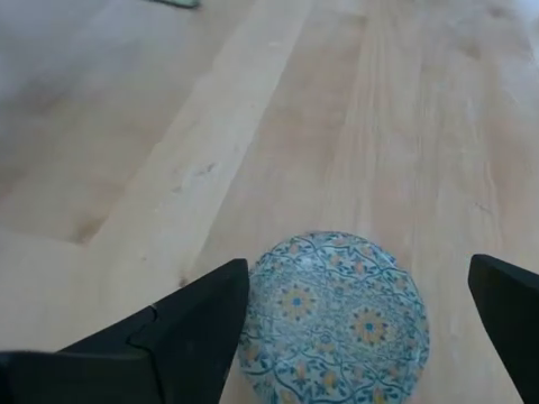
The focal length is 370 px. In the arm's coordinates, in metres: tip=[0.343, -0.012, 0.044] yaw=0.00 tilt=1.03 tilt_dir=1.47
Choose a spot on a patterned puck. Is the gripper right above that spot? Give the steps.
Patterned puck: pixel (334, 318)
Spot straight below the gripper: (349, 284)
Error right in the picture: about -0.005 m
Error up in the picture: about -0.011 m
Picture right, in the arm's axes = (cos(yaw), sin(yaw)) = (cos(0.00), sin(0.00)) = (1.000, 0.000)
Picture up, in the arm's axes = (-sin(yaw), cos(yaw)) = (0.000, 1.000)
Move = error right * picture right + error up * picture up = -0.005 * (1.000, 0.000) + (-0.011) * (0.000, 1.000) = (-0.005, -0.011) m
New position = tip + move = (0.343, -0.012) + (-0.005, -0.011) = (0.338, -0.023) m
Distance to move = sqrt((-0.005)^2 + (-0.011)^2) = 0.012 m
Lined up (within 0.02 m)? 0.012 < 0.02, so yes
